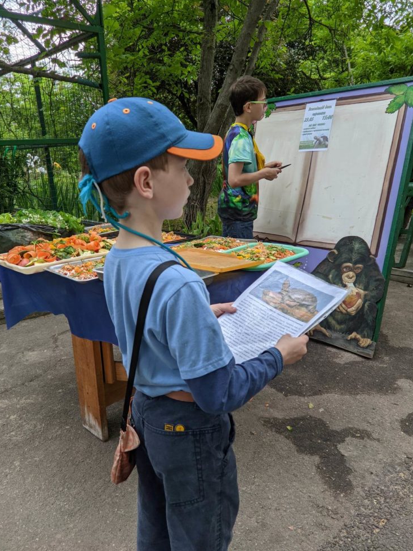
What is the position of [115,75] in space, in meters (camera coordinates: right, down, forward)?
(-1.74, -3.83, 7.83)

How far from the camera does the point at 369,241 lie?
10.7 ft

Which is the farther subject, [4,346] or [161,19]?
[161,19]

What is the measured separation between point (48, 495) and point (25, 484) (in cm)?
17

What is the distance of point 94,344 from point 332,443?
1471 millimetres

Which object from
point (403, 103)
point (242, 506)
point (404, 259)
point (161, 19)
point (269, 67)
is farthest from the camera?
point (269, 67)

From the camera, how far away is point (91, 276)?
2.05 m

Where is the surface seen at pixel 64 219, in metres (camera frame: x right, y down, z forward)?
(-1.34, -0.53, 3.87)

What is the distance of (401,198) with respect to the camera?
121 inches

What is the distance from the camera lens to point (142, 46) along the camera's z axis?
676 cm

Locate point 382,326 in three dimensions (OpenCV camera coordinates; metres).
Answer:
(1.71, 0.49, 3.96)

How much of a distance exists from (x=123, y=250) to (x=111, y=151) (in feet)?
0.76

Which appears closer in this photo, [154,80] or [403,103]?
[403,103]

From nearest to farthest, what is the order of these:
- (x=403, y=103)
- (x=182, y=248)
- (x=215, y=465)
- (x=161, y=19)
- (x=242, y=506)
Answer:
(x=215, y=465) → (x=242, y=506) → (x=182, y=248) → (x=403, y=103) → (x=161, y=19)

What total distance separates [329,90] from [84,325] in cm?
284

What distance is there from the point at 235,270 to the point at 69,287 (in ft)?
2.85

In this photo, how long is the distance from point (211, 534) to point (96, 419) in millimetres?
1477

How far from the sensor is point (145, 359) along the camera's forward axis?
103 cm

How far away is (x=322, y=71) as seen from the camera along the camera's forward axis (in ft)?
35.0

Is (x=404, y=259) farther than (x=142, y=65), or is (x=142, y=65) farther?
(x=142, y=65)

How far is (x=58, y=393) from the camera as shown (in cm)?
296

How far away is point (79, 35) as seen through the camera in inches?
202

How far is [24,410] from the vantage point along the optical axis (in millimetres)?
2763
